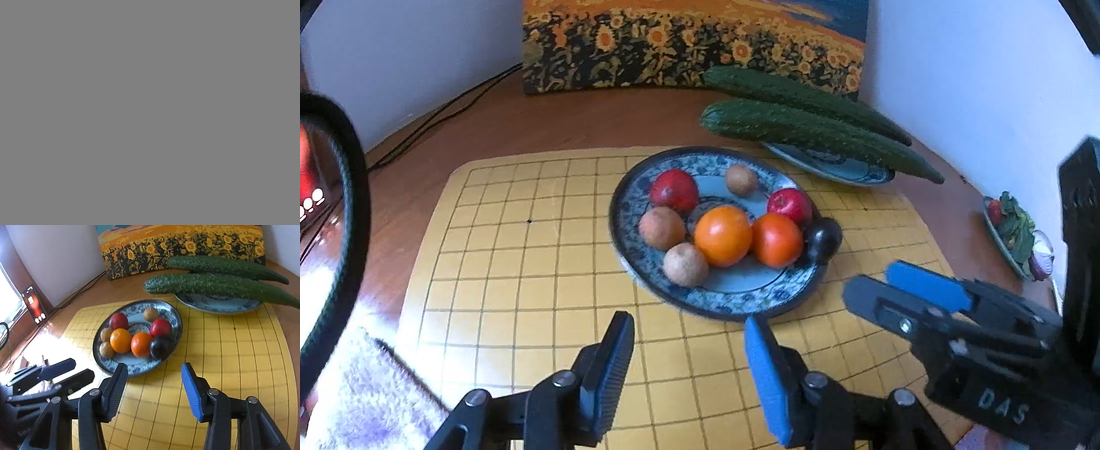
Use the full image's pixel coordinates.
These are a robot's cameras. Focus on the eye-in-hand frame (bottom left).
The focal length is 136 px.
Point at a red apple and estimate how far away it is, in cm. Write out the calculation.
Position in the image: (160, 327)
Edge pixels: (150, 328), (171, 326)
Apparent size = sqrt((171 - 150)^2 + (328 - 326)^2) = 21 px
Real size: about 2.8 cm
Depth = focal length * real size / apparent size = 136 * 2.8 / 21 = 18.1 cm
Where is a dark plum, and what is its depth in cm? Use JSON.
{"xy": [160, 347], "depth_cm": 15.0}
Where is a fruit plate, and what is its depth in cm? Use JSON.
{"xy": [178, 320], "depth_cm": 19.5}
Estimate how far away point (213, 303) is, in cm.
20.5
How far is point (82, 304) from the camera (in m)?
0.374
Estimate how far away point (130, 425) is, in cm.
13.0
